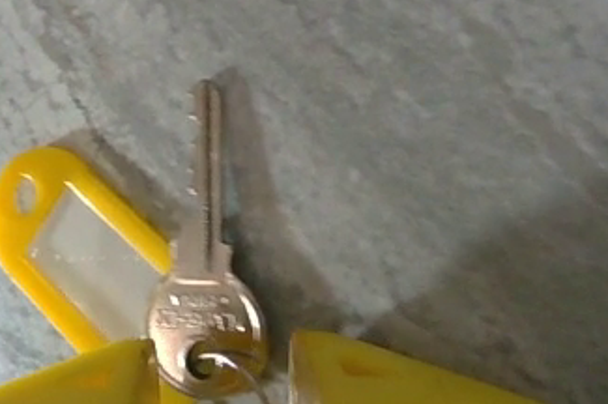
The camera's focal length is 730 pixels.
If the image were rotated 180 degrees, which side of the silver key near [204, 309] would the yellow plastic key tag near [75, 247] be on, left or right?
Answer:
right
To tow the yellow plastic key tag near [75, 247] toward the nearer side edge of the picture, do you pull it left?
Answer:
yes
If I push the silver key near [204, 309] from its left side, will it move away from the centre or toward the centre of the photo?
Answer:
toward the centre
